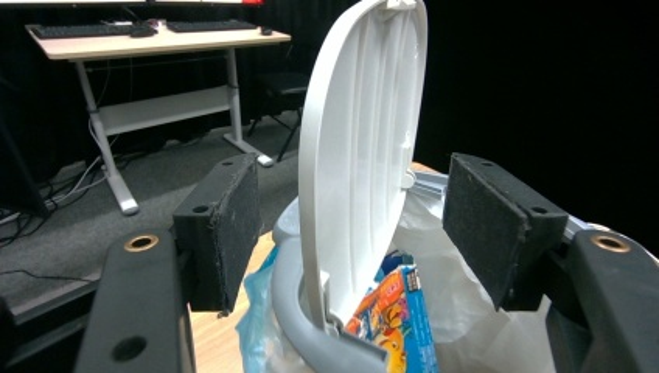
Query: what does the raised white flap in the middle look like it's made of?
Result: plastic
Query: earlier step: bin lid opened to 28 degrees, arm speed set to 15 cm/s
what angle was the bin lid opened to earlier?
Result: 28 degrees
Query: From where this photo was taken, how far away is the spot at pixel (193, 268) in m? Answer in a sentence.
Result: I'd estimate 0.08 metres.
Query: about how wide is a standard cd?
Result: a standard cd is about 12 cm across.
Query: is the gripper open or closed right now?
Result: the gripper is open.
Query: Is it the case that the lid at (358, 156) is closer to the camera than the desk at (159, 39)? (Y/N)
Result: Y.
Query: Who's closer to the camera, the spot at pixel (62, 204) or the spot at pixel (294, 154)? Answer in a sentence.
Result: Pretty sure it's the spot at pixel (62, 204).
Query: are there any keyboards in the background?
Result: yes, there are keyboards in the background.
